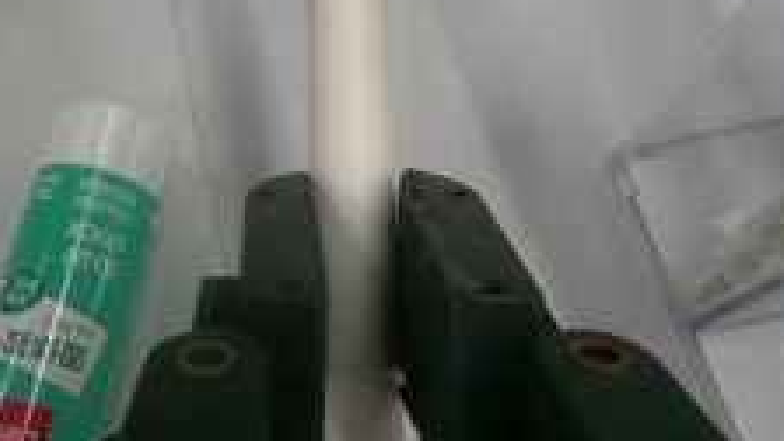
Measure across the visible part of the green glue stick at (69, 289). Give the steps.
Actual span ≈ 2.2 cm
Endpoints: (7, 269), (130, 310)
Span in pixels = √((130 − 7)² + (310 − 269)²) = 130 px
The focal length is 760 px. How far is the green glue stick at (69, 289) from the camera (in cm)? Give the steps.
Depth = focal length × actual span ÷ span in pixels = 760 × 2.2 ÷ 130 = 12.9 cm
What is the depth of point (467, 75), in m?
0.179
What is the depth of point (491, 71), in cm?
18.0
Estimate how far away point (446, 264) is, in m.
0.077
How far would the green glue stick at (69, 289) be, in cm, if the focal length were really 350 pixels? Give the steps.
Depth = focal length × actual span ÷ span in pixels = 350 × 2.2 ÷ 130 = 5.9 cm
